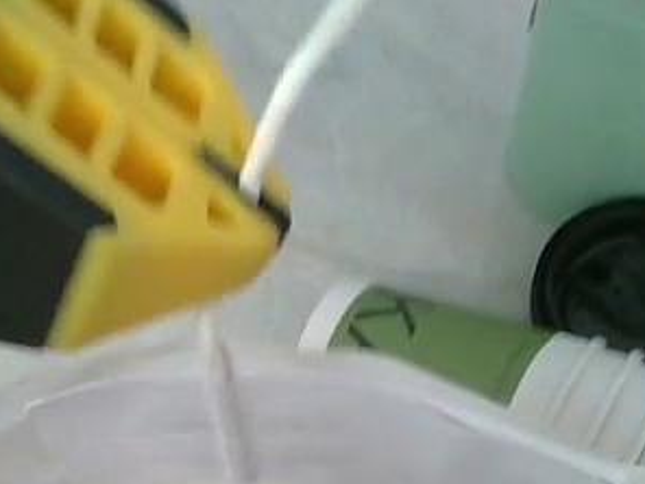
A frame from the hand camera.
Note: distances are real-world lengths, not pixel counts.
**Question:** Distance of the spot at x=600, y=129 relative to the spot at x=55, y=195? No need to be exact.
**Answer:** 34 centimeters

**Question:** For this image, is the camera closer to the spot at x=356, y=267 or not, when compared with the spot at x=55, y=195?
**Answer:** No

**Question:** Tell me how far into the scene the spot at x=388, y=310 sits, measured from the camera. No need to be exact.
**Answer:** Roughly 37 centimeters from the viewpoint.

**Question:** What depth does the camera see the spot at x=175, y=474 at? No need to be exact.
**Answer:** 19 centimeters or so.

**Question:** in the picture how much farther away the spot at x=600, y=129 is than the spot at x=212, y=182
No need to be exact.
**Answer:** About 27 centimeters further away.

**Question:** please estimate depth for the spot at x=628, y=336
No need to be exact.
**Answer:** Around 42 centimeters.

